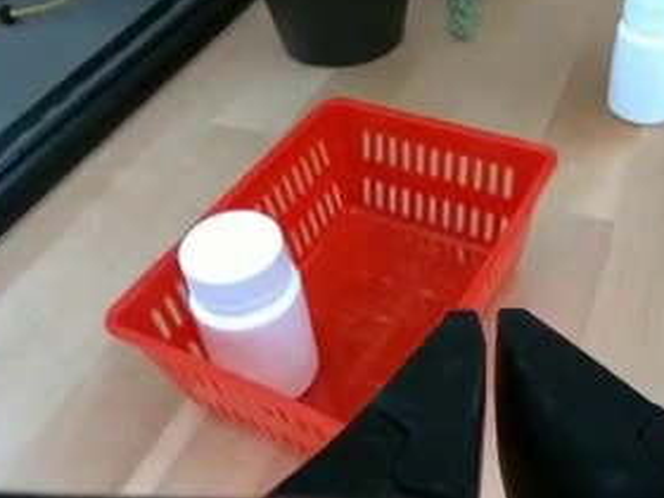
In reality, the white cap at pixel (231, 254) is three centimetres wide.
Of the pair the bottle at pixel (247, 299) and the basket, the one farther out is the basket.
